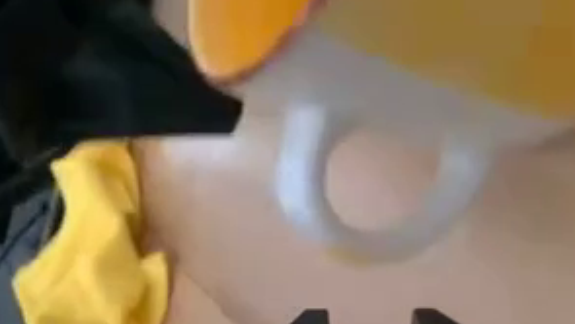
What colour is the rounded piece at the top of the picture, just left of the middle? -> It is orange.
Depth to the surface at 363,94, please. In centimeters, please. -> 13.4 cm
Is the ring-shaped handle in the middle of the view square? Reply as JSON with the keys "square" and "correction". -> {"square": false, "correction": "The handle is curved, forming a rounded loop."}
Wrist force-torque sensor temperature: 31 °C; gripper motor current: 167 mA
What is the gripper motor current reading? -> The gripper motor current is 167 mA.
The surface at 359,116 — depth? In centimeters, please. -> 14.3 cm
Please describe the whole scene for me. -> A blurry close-up shows a pale object with a looped handle and bright coloured parts above a light, plain surface. Crumpled fabric and something dark are at the left side. Two small dark tips poke in at the bottom edge, probably the gripper's fingers.
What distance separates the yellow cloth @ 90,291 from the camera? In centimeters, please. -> 41.8 cm
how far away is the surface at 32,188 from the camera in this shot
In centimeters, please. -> 60.1 cm
